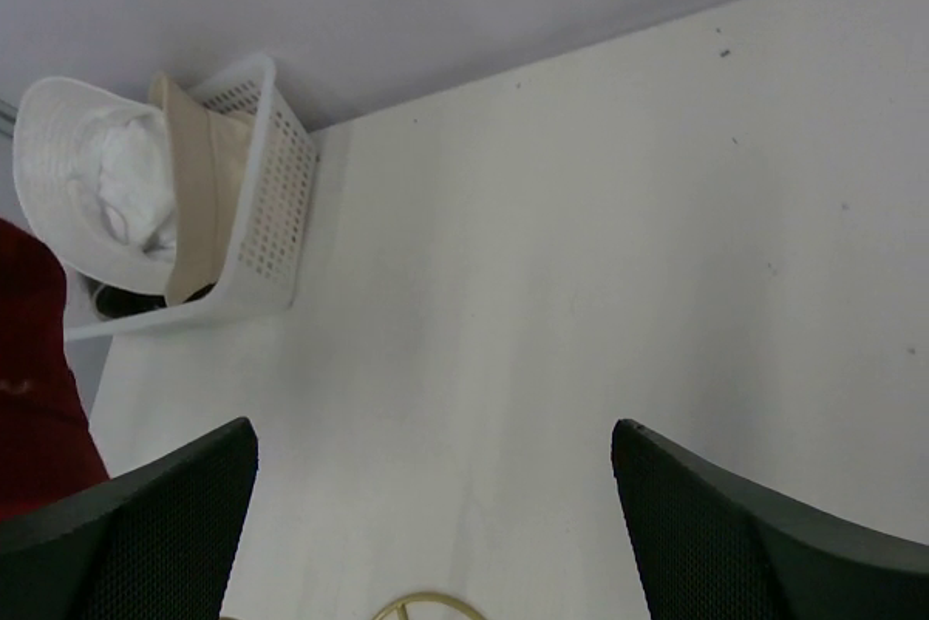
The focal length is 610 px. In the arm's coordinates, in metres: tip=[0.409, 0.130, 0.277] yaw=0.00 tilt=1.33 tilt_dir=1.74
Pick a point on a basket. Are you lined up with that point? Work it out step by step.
Basket: at (257, 280)
Where the gripper would land, going straight down: (692, 528)
Gap right in the picture ≈ -0.322 m
Gap up in the picture ≈ 0.231 m
Picture right, in the arm's axes = (cos(yaw), sin(yaw)) = (cos(0.00), sin(0.00)) = (1.000, 0.000)
Picture up, in the arm's axes = (-sin(yaw), cos(yaw)) = (0.000, 1.000)
Move = gap right × picture right + gap up × picture up = -0.322 × (1.000, 0.000) + 0.231 × (0.000, 1.000) = (-0.322, 0.231) m
Goal = tip + move = (0.409, 0.130) + (-0.322, 0.231) = (0.087, 0.361) m
Distance to move = √((-0.322)² + 0.231²) = 0.396 m
Lined up (within 0.02 m)? 0.396 ≥ 0.02, so no
